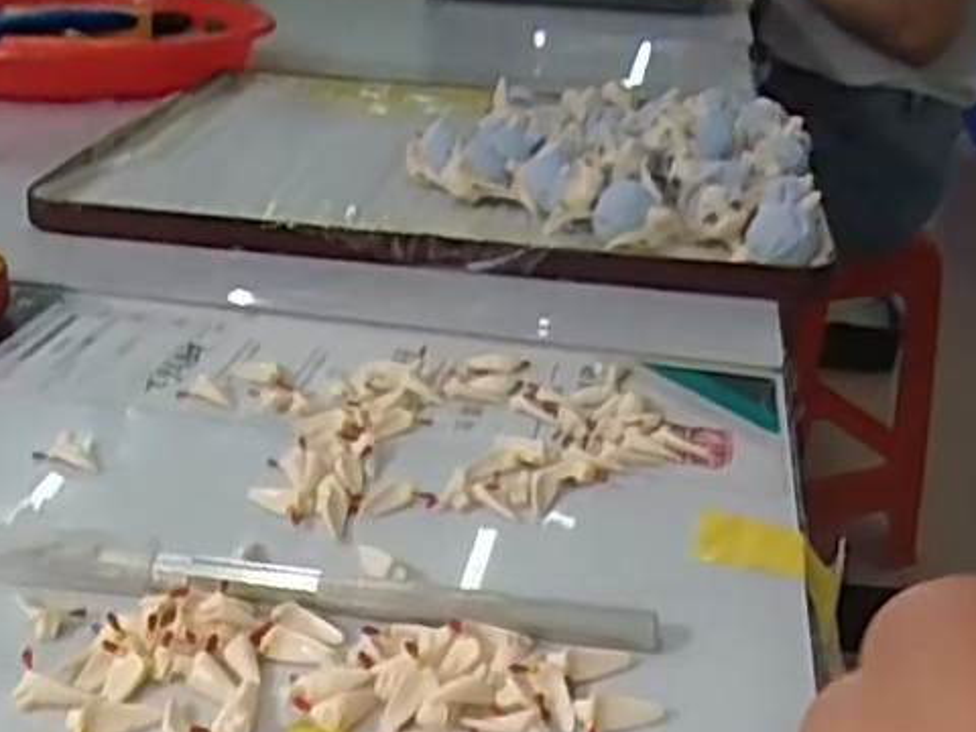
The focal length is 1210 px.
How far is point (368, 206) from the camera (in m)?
0.52
